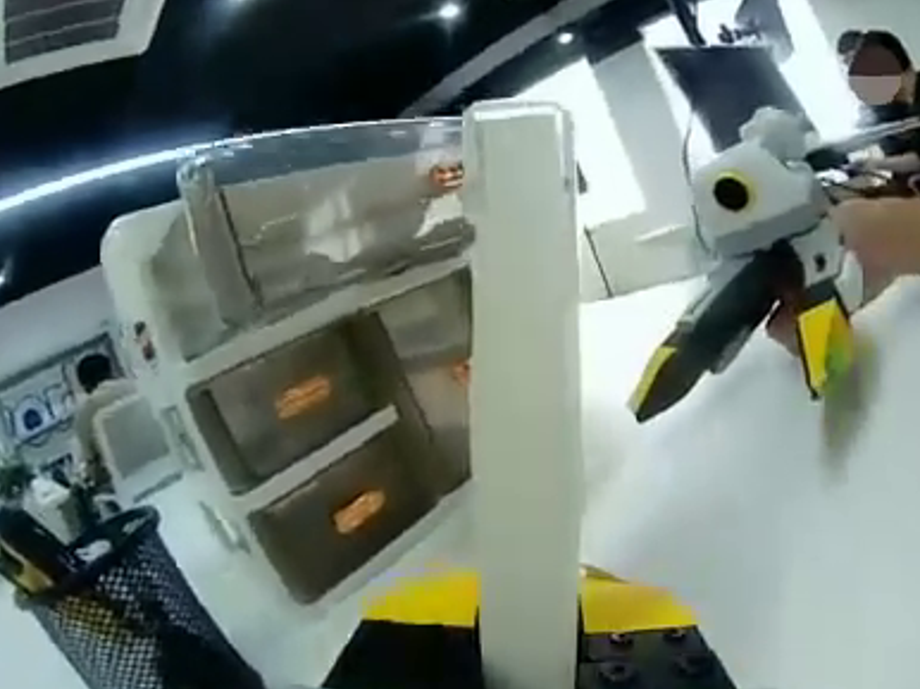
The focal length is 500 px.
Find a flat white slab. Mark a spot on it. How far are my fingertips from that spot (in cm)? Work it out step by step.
Where the fingertips would meet: pixel (520, 523), depth ≈ 12.4 cm
Flat white slab: pixel (525, 444), depth ≈ 7.1 cm
Ahead = object depth - fingertip depth = 7.1 - 12.4 = -5.3 cm
Right of the fingertips ≈ 0.2 cm
Down from the fingertips ≈ -3.4 cm
Total distance = √(ahead² + right² + down²) = √((-5.3)² + 0.2² + (-3.4)²) = 6.3 cm
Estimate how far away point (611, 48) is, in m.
4.196
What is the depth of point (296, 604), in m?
0.220
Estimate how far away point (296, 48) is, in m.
2.833
